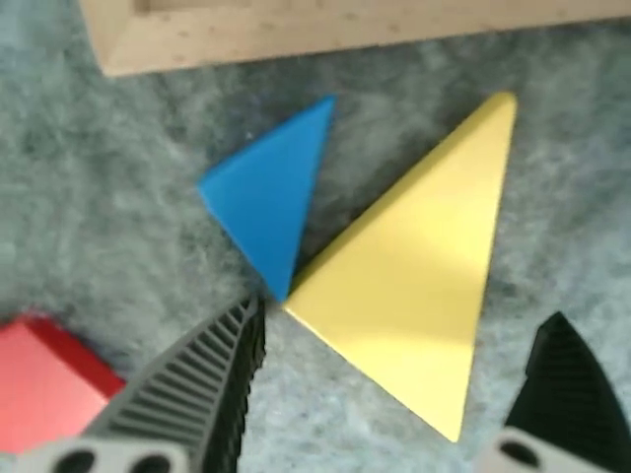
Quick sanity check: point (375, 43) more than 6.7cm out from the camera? yep
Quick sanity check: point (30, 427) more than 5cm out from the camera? yep
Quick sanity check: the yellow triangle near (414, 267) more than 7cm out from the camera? yep
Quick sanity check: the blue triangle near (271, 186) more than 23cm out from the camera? nope
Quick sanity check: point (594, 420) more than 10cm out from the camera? nope
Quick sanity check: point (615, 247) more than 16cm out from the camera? nope
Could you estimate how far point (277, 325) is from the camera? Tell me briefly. Estimated at 11.6cm.
